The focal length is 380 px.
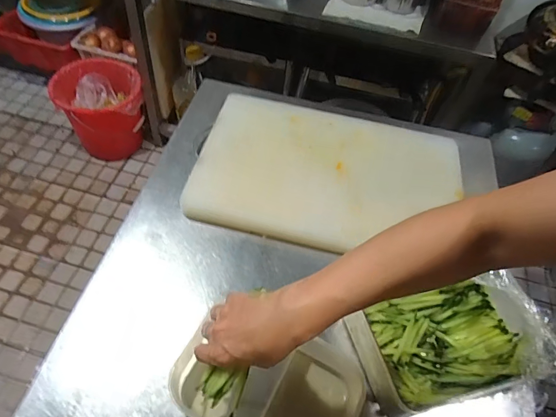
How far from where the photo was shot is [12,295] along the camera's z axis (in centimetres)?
121.5

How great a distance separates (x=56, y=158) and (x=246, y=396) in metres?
1.497

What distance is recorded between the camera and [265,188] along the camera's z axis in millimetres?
642

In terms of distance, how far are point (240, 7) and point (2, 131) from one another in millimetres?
1222

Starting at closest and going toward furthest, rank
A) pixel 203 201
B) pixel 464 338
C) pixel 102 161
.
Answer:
pixel 464 338 < pixel 203 201 < pixel 102 161

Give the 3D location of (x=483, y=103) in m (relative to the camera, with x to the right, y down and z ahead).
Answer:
(0.640, -0.328, 1.235)

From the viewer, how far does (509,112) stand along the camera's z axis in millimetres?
1242

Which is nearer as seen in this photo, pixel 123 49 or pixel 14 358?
pixel 14 358

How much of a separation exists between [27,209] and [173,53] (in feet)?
2.644

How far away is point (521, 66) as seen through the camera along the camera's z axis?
116.6cm

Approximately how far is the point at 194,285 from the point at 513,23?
4.024 feet

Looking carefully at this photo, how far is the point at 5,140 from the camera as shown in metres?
1.593

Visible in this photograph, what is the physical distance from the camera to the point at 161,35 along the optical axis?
1396mm

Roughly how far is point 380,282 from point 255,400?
236mm

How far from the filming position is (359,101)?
1.571 m

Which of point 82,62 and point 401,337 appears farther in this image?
point 82,62

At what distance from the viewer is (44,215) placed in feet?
4.591

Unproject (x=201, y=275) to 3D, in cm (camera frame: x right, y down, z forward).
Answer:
(-11.2, 9.6, 55.1)

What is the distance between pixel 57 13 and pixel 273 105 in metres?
1.374

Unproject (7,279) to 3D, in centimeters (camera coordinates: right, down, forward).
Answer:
(-90.2, 23.6, 124.6)

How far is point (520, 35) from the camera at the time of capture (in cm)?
118.2

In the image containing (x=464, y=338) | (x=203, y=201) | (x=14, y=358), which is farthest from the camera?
(x=14, y=358)

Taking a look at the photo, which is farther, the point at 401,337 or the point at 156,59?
the point at 156,59
